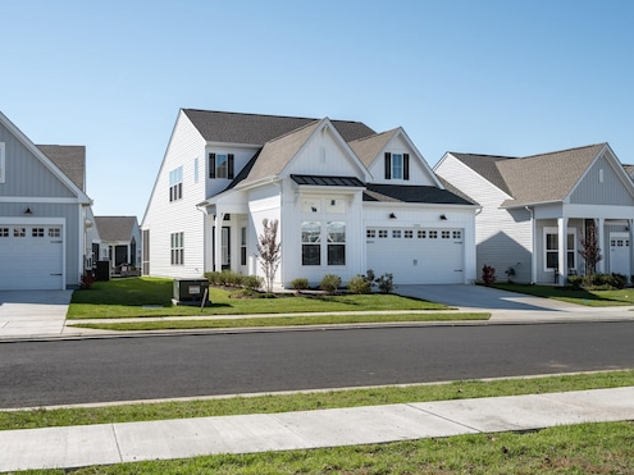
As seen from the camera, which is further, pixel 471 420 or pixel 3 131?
pixel 3 131

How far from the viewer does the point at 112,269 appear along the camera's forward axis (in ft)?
193

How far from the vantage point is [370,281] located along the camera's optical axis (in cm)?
2891

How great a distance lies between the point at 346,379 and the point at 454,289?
20.1 metres

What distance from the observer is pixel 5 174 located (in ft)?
89.8

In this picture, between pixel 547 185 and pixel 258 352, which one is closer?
pixel 258 352

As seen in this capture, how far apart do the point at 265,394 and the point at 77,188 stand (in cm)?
2061

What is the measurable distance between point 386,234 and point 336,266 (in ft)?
12.6

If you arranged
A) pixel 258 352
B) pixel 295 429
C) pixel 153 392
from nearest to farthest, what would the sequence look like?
pixel 295 429 < pixel 153 392 < pixel 258 352

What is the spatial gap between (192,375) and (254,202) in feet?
64.5

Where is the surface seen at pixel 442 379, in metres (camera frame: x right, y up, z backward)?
(2.02, -2.29, -11.48)

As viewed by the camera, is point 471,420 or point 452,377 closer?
point 471,420

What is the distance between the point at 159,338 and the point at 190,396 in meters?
6.80

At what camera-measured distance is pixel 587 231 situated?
36.2m

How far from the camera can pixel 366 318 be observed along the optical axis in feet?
67.3

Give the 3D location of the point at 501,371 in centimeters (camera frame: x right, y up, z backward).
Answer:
(317, -231, -1226)

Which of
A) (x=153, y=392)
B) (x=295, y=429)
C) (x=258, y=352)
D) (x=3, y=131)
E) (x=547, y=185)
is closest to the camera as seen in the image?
(x=295, y=429)

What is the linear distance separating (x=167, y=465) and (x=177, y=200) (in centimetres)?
3394

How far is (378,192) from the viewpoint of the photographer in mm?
31954

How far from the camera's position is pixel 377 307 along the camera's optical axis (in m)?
23.8

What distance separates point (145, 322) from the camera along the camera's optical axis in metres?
18.8

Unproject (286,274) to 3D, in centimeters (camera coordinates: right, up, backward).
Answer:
(-121, -146, -2794)

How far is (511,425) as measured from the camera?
8.01m
